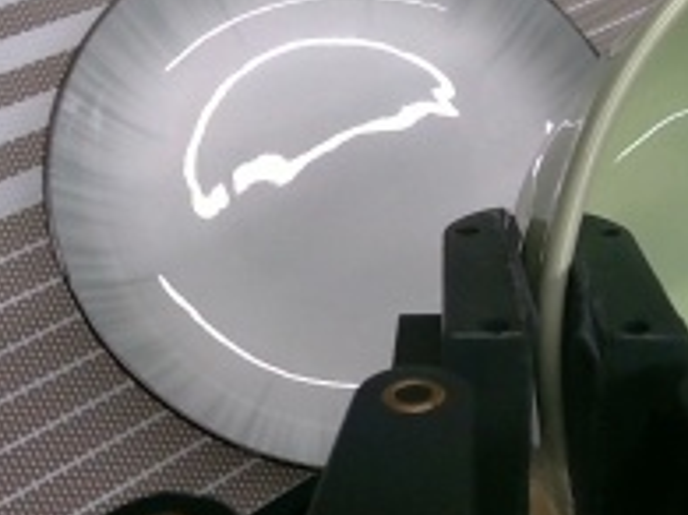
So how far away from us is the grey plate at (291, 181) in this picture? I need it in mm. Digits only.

254

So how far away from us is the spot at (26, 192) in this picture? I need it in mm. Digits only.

250

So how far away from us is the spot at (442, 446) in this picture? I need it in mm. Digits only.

66

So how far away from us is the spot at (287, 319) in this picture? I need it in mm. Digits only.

242

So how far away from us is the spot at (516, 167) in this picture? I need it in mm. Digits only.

261

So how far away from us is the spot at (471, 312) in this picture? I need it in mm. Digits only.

83

